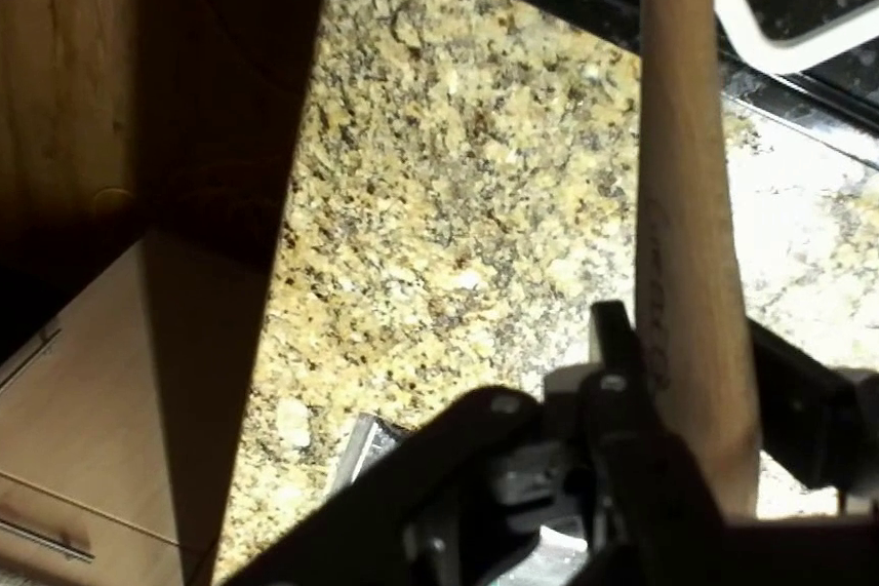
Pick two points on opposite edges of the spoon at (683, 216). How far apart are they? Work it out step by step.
Real size ≈ 1.8 cm
Endpoints: (638, 220), (731, 212)
Apparent size = √((731 − 638)² + (220 − 212)²) = 93 px
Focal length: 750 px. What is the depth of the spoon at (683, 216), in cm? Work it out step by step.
Distance = focal length × real size ÷ apparent size = 750 × 1.8 ÷ 93 = 14.5 cm
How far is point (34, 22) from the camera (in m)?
1.437
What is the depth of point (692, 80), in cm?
15.1
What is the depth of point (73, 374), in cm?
132.6
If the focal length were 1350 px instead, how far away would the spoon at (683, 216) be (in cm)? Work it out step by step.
Distance = focal length × real size ÷ apparent size = 1350 × 1.8 ÷ 93 = 26.1 cm
